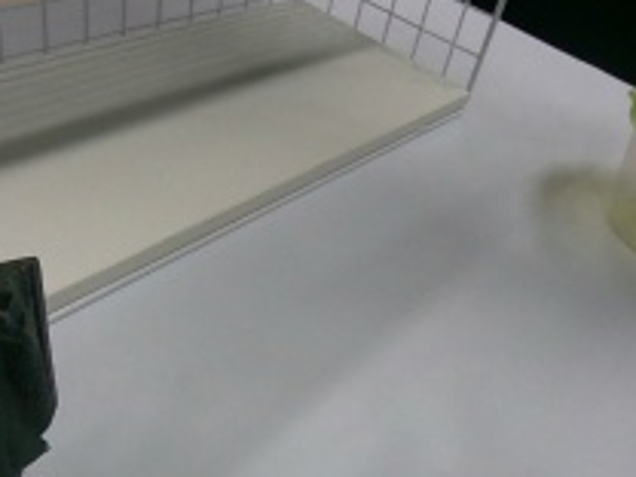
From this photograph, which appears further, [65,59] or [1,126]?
[65,59]

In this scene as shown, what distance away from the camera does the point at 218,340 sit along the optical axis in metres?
0.254

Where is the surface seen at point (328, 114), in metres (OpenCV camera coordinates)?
(0.006, -0.069, 0.377)

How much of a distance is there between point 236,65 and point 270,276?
0.164 meters

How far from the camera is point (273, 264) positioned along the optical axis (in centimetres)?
29.3

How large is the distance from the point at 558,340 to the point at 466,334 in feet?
0.144

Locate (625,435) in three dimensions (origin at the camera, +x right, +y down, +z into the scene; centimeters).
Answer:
(12.1, 7.8, 25.9)

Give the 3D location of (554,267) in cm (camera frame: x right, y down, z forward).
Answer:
(11.9, 1.5, 33.5)

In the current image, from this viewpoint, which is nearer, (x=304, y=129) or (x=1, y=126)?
(x=1, y=126)

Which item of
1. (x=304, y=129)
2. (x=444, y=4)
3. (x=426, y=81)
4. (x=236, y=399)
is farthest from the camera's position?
(x=444, y=4)

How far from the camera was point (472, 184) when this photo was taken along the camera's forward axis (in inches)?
14.84

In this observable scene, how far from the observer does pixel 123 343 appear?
0.244m

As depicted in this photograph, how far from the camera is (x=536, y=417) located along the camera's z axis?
25.7 cm

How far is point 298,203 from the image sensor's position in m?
0.330

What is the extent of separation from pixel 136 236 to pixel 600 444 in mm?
201

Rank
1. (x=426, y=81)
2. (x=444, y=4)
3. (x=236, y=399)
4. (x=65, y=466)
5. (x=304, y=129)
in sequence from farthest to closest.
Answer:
(x=444, y=4), (x=426, y=81), (x=304, y=129), (x=236, y=399), (x=65, y=466)

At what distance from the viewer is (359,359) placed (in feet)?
0.859

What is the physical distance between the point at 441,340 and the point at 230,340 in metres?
0.089

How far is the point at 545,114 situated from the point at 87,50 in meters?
0.304

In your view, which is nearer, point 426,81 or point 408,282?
point 408,282

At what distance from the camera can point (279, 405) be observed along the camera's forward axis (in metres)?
0.237

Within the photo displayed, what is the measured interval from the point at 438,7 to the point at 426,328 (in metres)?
0.397

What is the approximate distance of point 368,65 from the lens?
0.435 m
